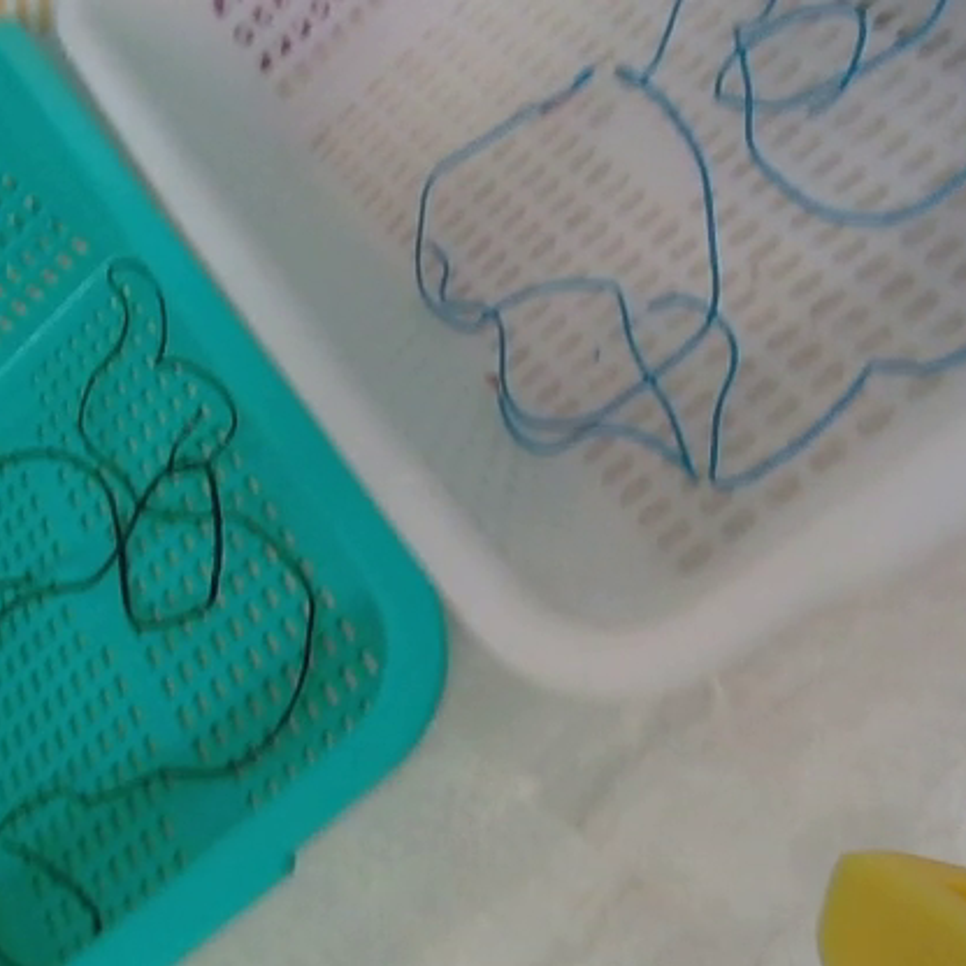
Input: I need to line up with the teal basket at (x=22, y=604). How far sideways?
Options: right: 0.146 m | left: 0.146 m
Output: left: 0.146 m
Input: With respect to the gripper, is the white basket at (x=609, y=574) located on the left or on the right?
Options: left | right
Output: right
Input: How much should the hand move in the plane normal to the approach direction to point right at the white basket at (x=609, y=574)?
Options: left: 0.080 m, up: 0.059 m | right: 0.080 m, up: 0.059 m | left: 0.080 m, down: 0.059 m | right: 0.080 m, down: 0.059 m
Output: right: 0.080 m, down: 0.059 m
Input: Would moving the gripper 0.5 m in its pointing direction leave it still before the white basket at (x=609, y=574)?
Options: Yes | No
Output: No
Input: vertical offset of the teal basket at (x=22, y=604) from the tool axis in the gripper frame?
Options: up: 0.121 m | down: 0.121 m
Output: down: 0.121 m
